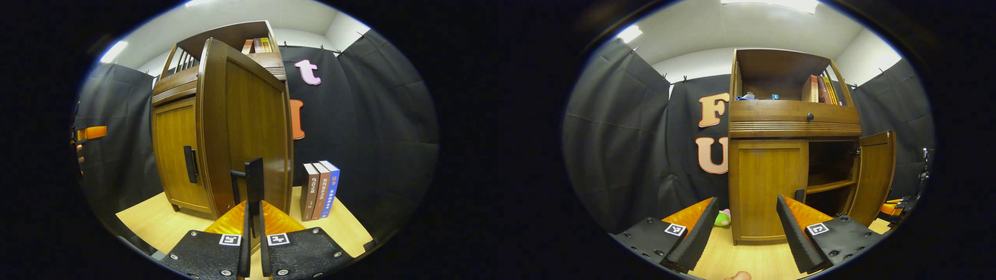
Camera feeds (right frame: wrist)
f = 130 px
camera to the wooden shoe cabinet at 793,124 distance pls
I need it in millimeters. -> 415
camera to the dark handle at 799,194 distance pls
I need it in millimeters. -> 382
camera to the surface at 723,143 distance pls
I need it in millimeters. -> 985
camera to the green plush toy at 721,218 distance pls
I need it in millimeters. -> 655
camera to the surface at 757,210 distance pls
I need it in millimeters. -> 402
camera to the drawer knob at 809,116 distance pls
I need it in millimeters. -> 399
